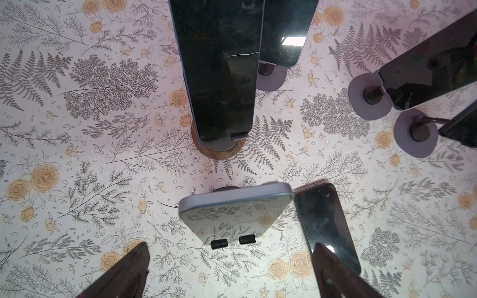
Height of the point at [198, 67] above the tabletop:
14 centimetres
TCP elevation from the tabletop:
18 centimetres
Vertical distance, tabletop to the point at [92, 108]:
0 centimetres
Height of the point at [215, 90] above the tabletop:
12 centimetres
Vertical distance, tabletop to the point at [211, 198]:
18 centimetres
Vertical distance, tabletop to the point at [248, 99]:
10 centimetres
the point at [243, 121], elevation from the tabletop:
8 centimetres
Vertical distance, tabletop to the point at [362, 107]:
0 centimetres
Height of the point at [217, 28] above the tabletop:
16 centimetres
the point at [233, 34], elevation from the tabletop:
15 centimetres
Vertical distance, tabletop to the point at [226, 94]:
11 centimetres
